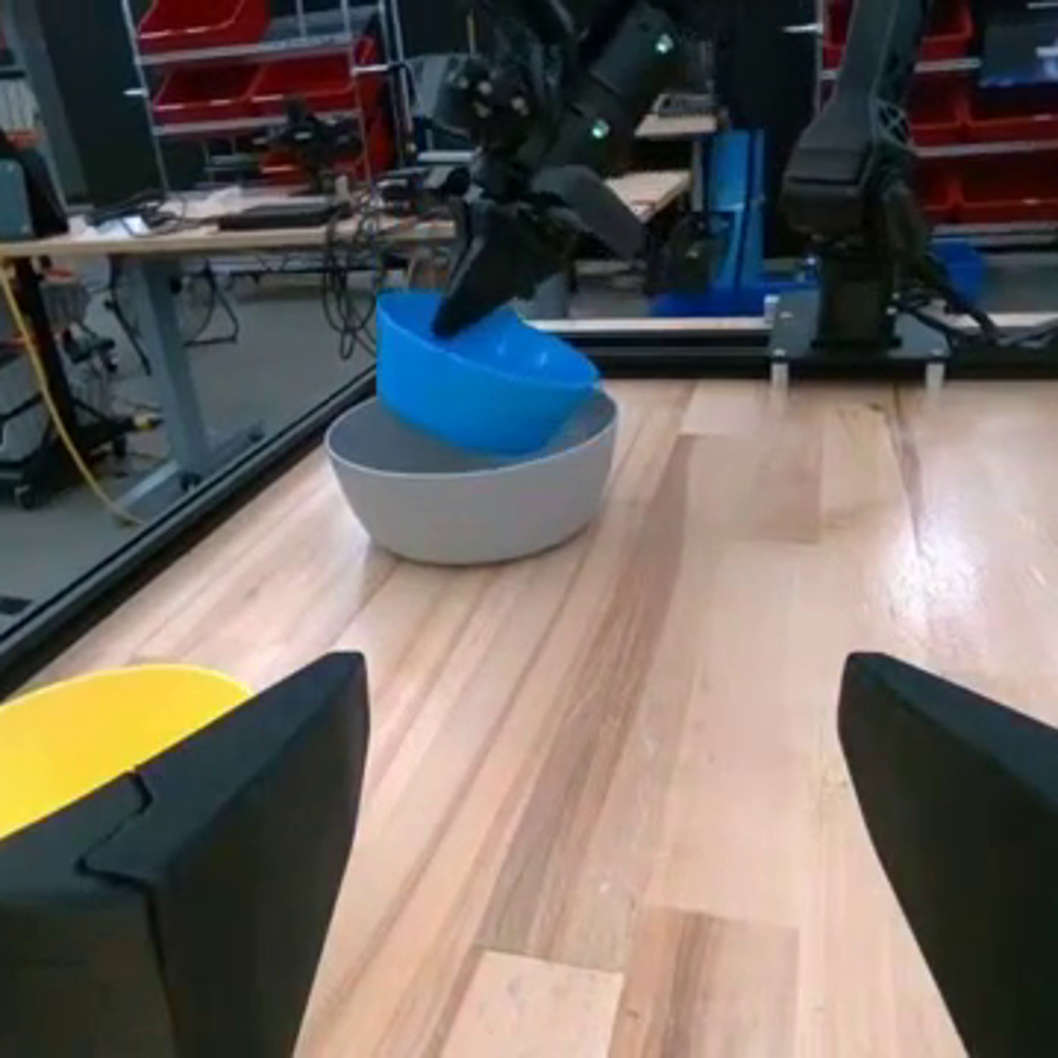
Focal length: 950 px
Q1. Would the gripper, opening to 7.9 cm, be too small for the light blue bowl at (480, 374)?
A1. Yes.

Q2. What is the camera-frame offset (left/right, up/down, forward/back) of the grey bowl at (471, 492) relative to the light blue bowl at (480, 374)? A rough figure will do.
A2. Left: 0 cm, down: 6 cm, back: 0 cm.

